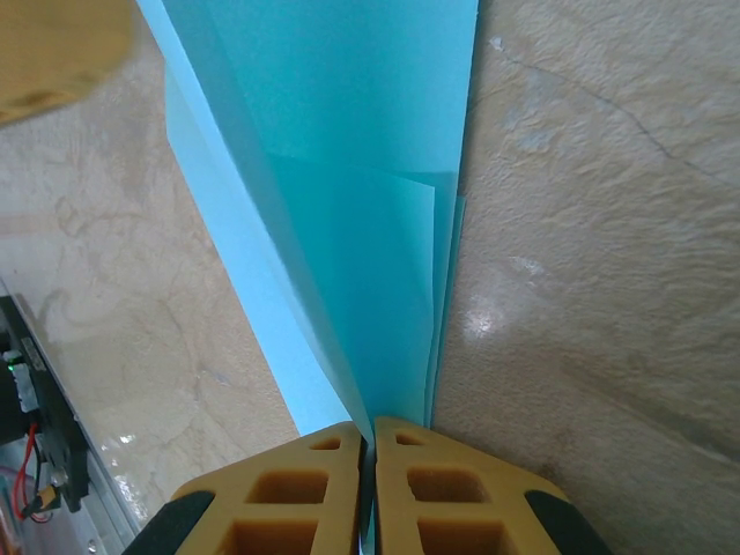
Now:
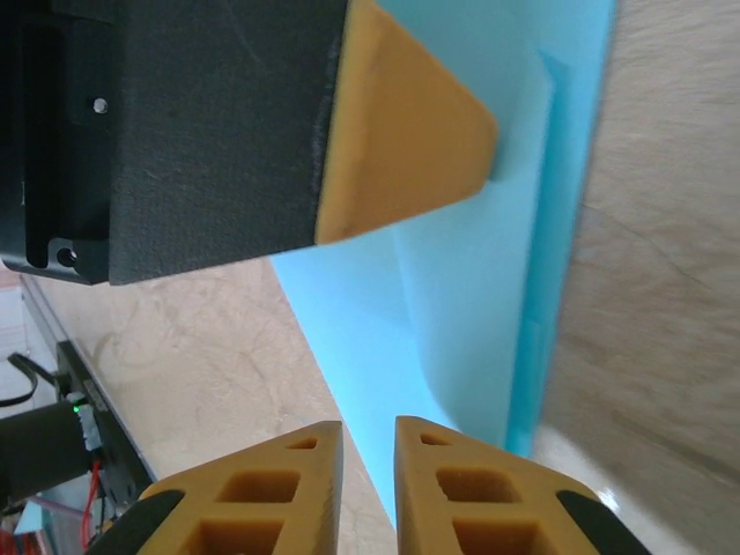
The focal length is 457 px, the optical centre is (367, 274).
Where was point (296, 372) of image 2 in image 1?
[211, 321]
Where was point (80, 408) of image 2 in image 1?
[15, 367]
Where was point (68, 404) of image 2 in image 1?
[4, 362]
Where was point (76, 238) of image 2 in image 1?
moved
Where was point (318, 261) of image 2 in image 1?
[230, 184]
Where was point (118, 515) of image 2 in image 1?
[55, 481]
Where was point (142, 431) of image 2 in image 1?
[77, 392]
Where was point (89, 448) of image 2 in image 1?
[25, 409]
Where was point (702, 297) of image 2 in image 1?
[698, 189]
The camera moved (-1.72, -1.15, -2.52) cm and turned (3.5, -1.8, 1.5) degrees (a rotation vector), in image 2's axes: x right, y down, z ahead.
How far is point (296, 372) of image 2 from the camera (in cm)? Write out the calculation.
Same point in image 1: (211, 321)
Lens distortion: small
Corrected for the turn = (211, 321) rotated by (-3.5, 1.8, -1.5) degrees = (227, 353)
Shift in x = 227 - 296 = -69 px
Pixels from centre = 227 - 367 = -140 px
Depth = (focal length * move right - pixels from centre * move ahead) / shift = (457 * (-1.72) - (-140) * (-2.52)) / (-69) = (-786.04 - 352.8) / (-69) = -1138.84 / (-69) = 16.5 cm
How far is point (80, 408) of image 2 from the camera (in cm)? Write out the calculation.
Same point in image 1: (15, 367)
Lens distortion: small
Corrected for the turn = (15, 367) rotated by (-3.5, 1.8, -1.5) degrees = (35, 403)
Shift in x = 35 - 80 = -45 px
Pixels from centre = 35 - 367 = -332 px
Depth = (focal length * move right - pixels from centre * move ahead) / shift = (457 * (-1.72) - (-332) * (-2.52)) / (-45) = (-786.04 - 836.64) / (-45) = -1622.68 / (-45) = 36.1 cm
